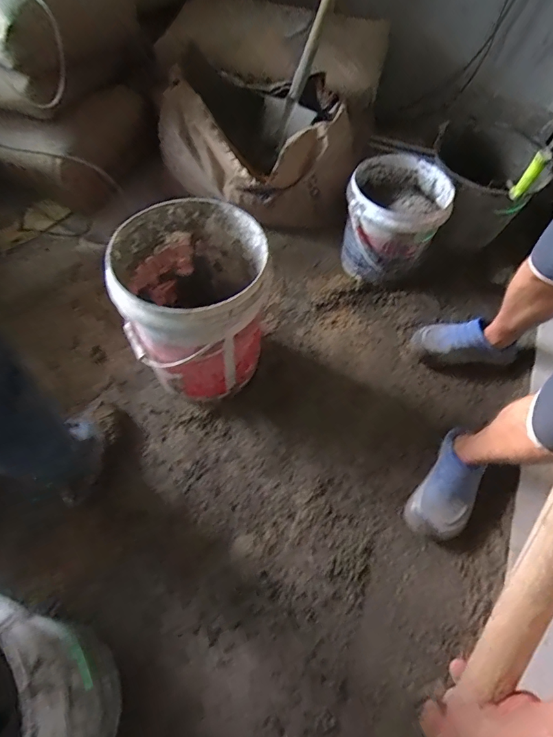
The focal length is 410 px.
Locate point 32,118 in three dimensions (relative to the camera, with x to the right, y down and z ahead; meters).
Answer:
(-0.613, -0.627, 1.037)

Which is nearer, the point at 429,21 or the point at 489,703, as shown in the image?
the point at 489,703

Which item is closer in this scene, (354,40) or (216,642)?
(216,642)

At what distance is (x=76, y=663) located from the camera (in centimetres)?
55.3

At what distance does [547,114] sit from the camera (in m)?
1.428

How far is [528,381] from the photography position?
99.5cm

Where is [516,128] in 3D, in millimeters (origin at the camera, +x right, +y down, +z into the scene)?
(848, -848, 1462)

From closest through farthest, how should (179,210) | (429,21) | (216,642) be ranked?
(216,642)
(179,210)
(429,21)

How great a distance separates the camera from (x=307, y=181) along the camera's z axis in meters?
1.098

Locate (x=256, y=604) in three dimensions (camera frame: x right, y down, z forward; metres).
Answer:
(-0.037, 0.434, 0.760)

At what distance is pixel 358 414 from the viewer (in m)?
0.981

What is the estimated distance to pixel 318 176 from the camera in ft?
3.667

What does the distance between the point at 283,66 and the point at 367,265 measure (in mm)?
643

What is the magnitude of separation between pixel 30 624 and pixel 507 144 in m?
1.871

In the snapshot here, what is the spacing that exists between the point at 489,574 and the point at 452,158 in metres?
1.439

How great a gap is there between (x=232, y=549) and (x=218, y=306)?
0.473 meters

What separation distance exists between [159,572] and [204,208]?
27.91 inches

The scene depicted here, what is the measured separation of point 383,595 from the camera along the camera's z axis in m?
0.780

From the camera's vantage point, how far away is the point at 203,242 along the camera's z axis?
912 mm

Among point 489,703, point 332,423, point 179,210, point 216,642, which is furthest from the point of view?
point 332,423

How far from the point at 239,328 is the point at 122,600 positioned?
550 mm

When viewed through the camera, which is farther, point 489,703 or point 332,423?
point 332,423

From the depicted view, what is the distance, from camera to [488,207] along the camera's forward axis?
1.175 metres
